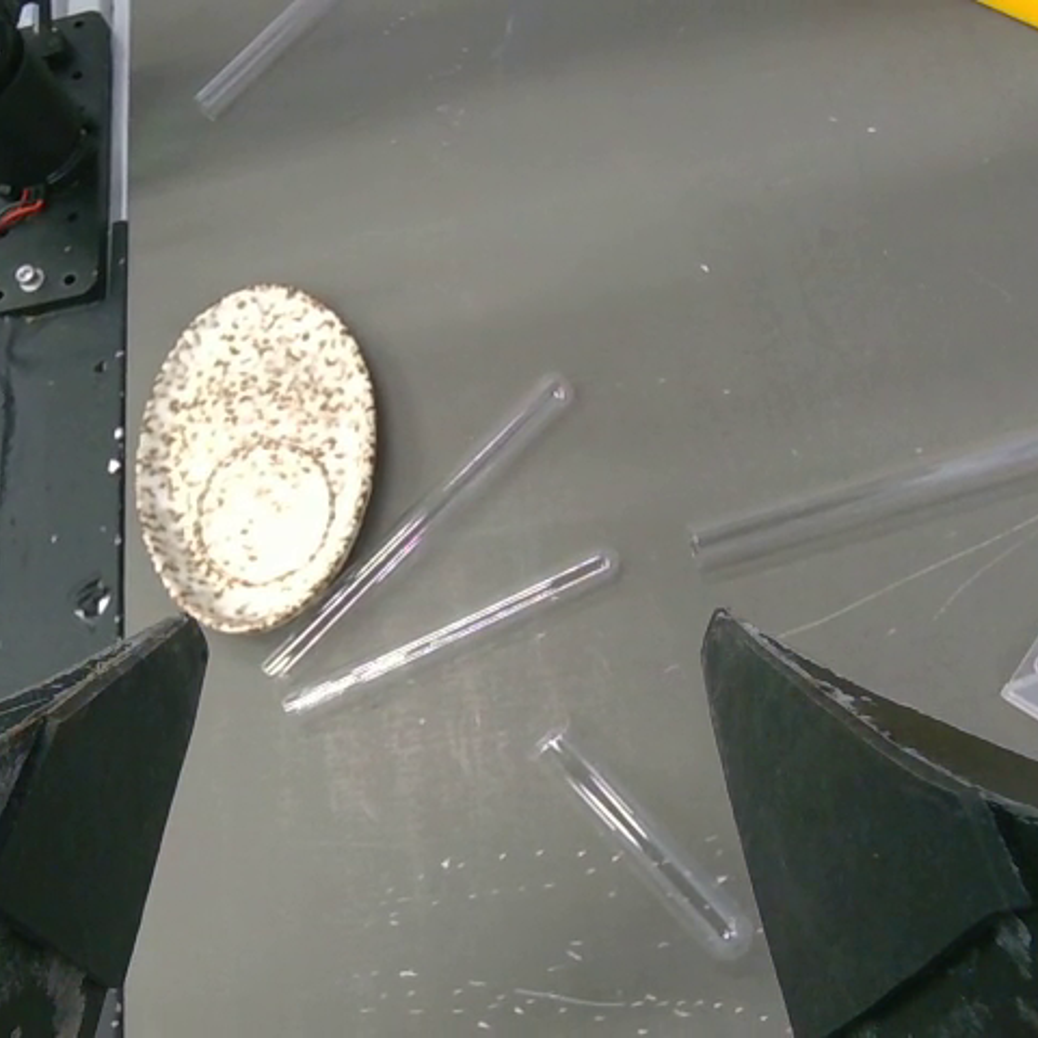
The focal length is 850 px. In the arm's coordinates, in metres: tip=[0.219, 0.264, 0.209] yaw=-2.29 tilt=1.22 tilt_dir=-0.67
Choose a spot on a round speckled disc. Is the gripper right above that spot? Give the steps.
Round speckled disc: at (260, 422)
Spot straight below the gripper: (526, 746)
Error right in the picture ≈ -0.120 m
Error up in the picture ≈ 0.148 m
Picture right, in the arm's axes = (cos(yaw), sin(yaw)) = (cos(-2.29), sin(-2.29)) = (-0.659, -0.752)
Picture up, in the arm's axes = (-sin(yaw), cos(yaw)) = (0.752, -0.659)
Move = error right × picture right + error up × picture up = -0.120 × (-0.659, -0.752) + 0.148 × (0.752, -0.659) = (0.190, -0.007) m
Target = tip + move = (0.219, 0.264) + (0.190, -0.007) = (0.409, 0.257) m
Distance to move = √(0.190² + (-0.007)²) = 0.190 m
Lined up (within 0.02 m)? 0.190 ≥ 0.02, so no
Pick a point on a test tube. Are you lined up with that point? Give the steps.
Test tube: at (725, 546)
Spot straight below the gripper: (526, 746)
Error right in the picture ≈ 0.084 m
Error up in the picture ≈ 0.079 m
Picture right, in the arm's axes = (cos(yaw), sin(yaw)) = (cos(-2.29), sin(-2.29)) = (-0.659, -0.752)
Picture up, in the arm's axes = (-sin(yaw), cos(yaw)) = (0.752, -0.659)
Move = error right × picture right + error up × picture up = 0.084 × (-0.659, -0.752) + 0.079 × (0.752, -0.659) = (0.004, -0.115) m
Target = tip + move = (0.219, 0.264) + (0.004, -0.115) = (0.223, 0.149) m
Distance to move = √(0.004² + (-0.115)²) = 0.115 m
Lined up (within 0.02 m)? 0.115 ≥ 0.02, so no
